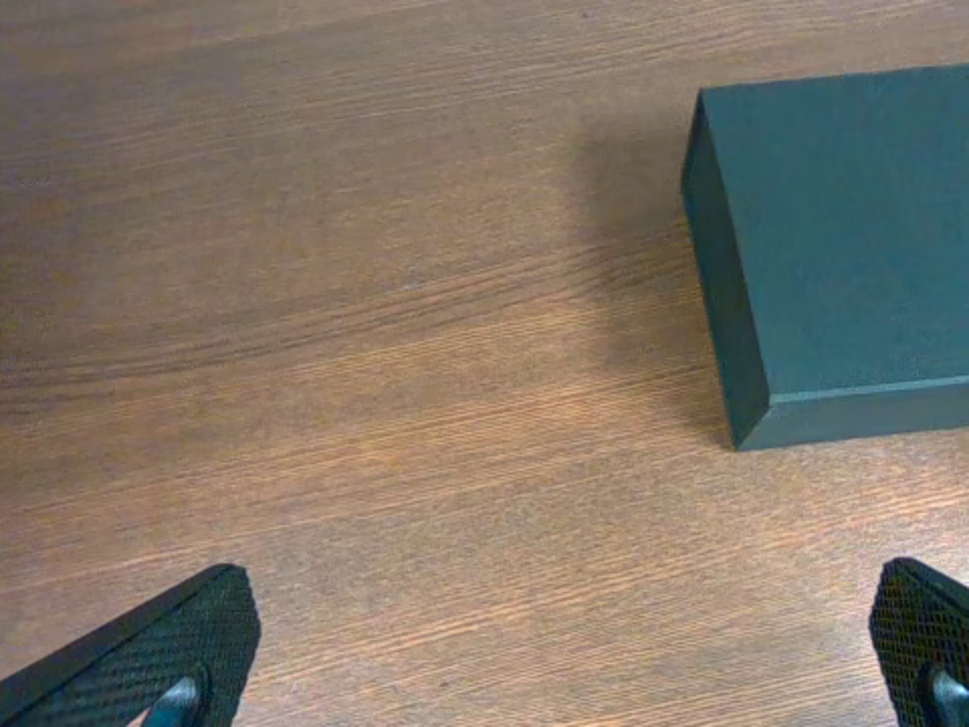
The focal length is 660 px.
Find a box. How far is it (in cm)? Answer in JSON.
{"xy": [941, 285], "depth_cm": 30.4}
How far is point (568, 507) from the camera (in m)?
0.354
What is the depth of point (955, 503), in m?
0.350
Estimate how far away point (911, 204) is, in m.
0.321
